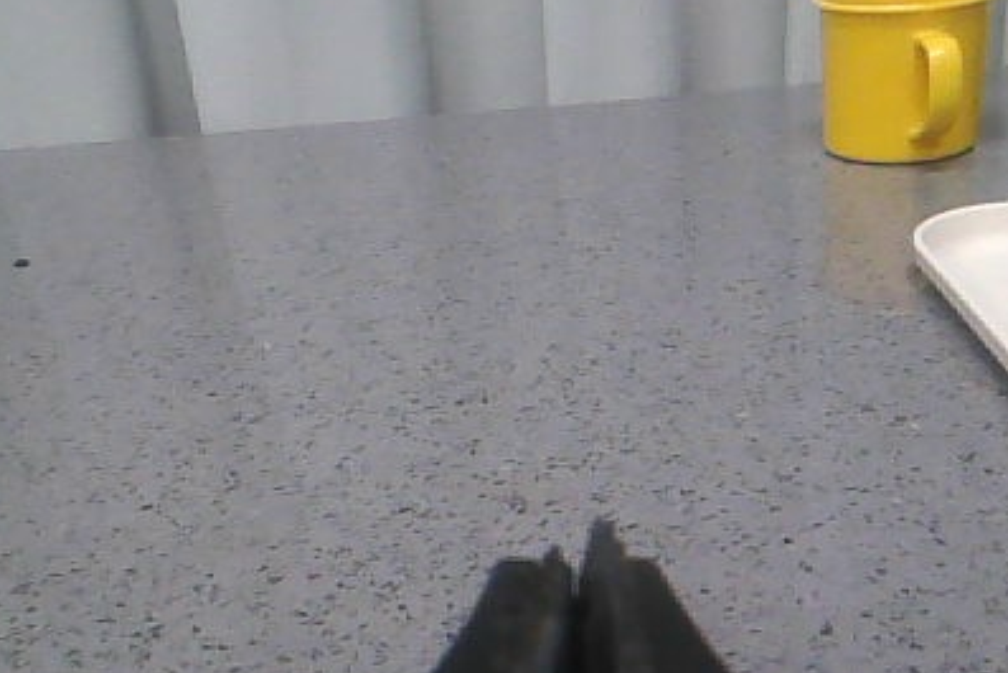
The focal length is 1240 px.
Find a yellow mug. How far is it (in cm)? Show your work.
Pixel: (902, 39)
Endpoints: (823, 69), (983, 69)
Span in pixels = 983 - 823 = 160 px
True span ≈ 6.8 cm
Distance from the camera = focal length × true span / span in pixels = 1240 × 6.8 / 160 = 52.7 cm
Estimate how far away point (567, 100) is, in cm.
72.3
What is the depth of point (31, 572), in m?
0.296
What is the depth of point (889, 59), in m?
0.531
